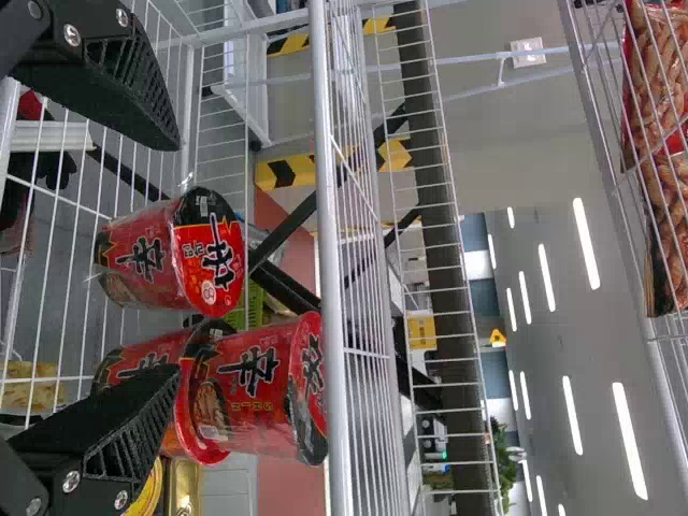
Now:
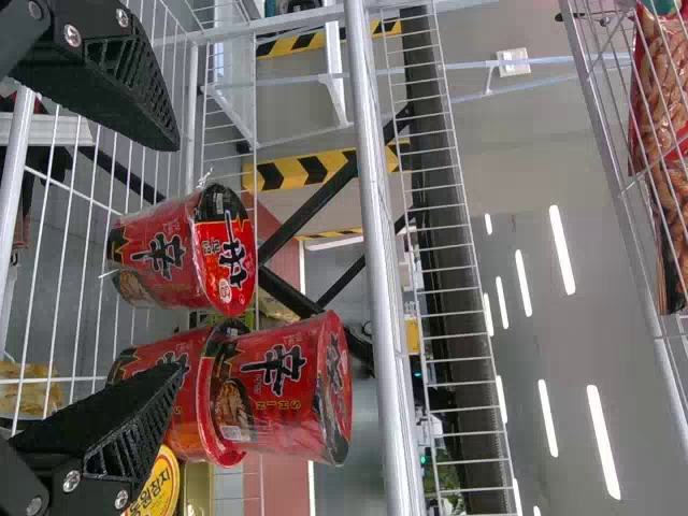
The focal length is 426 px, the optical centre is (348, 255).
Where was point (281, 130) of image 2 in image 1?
[294, 129]
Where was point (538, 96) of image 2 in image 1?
[556, 86]
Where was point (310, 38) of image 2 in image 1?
hidden
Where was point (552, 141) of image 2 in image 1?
[572, 132]
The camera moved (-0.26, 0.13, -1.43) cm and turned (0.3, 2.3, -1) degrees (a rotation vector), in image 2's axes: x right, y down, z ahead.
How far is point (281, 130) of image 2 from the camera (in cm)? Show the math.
Same point in image 1: (294, 129)
Lens distortion: small
With the camera's turn undone = (294, 129) rotated by (-0.3, -2.3, 1) degrees = (279, 130)
Disparity in x = 279 − 281 = -2 px, too small to triangulate
Estimated depth ≈ 186.6 cm
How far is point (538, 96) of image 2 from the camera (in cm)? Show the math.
Same point in image 1: (556, 86)
Lens distortion: small
With the camera's turn undone = (556, 86) rotated by (-0.3, -2.3, 1) degrees = (538, 95)
Disparity in y = 95 − 96 = -1 px, too small to triangulate
Estimated depth ≈ 167.3 cm
